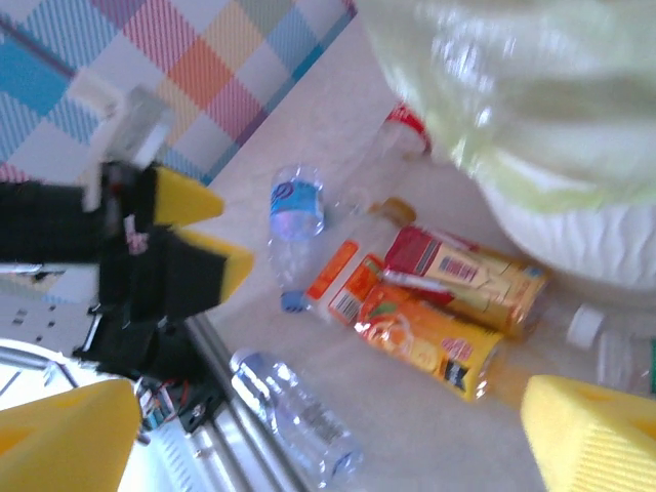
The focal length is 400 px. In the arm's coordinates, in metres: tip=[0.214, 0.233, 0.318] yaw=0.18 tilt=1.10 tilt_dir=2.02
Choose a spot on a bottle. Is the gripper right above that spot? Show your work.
Bottle: at (311, 433)
Spot straight below the gripper: (508, 476)
Offset right in the picture ≈ -0.158 m
Offset up in the picture ≈ 0.039 m
Picture right, in the arm's axes = (cos(yaw), sin(yaw)) = (cos(0.18), sin(0.18)) = (0.984, 0.179)
Picture up, in the arm's axes = (-sin(yaw), cos(yaw)) = (-0.179, 0.984)
Move = offset right × picture right + offset up × picture up = -0.158 × (0.984, 0.179) + 0.039 × (-0.179, 0.984) = (-0.162, 0.010) m
Target = tip + move = (0.214, 0.233) + (-0.162, 0.010) = (0.052, 0.243) m
Length of the move = √((-0.162)² + 0.010²) = 0.162 m
Lined up (within 0.02 m)? 0.162 ≥ 0.02, so no
